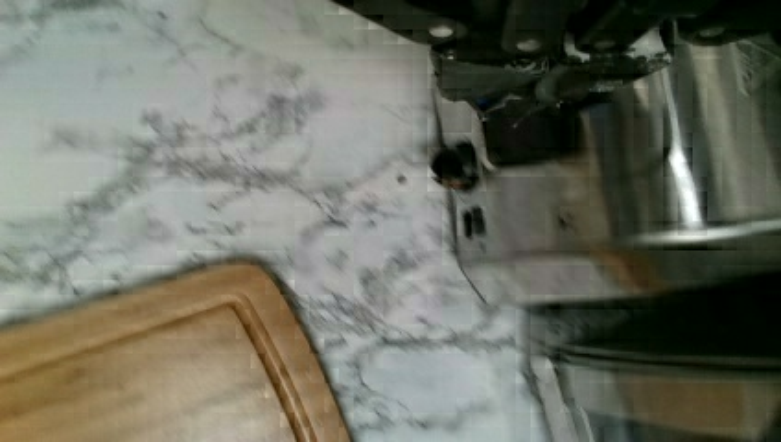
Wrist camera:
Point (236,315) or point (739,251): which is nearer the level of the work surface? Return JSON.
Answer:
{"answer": "point (236,315)"}
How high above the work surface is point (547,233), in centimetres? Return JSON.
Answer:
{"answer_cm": 12.8}
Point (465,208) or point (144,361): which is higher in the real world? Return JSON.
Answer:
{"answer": "point (465,208)"}
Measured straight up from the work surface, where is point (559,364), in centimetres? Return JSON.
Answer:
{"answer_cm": 6.4}
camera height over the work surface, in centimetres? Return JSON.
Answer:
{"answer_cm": 34.0}
